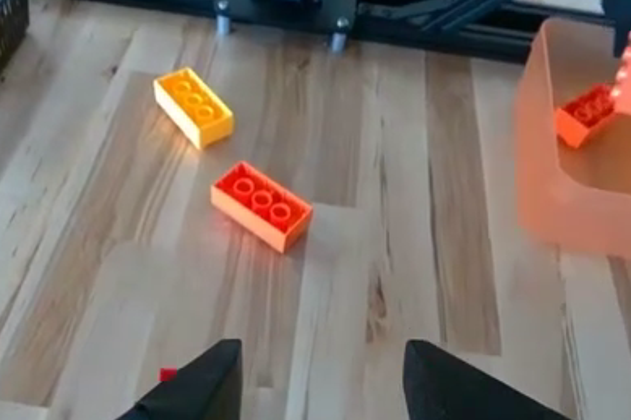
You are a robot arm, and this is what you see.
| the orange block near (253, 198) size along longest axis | 0.07m |
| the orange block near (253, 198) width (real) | 0.04m |
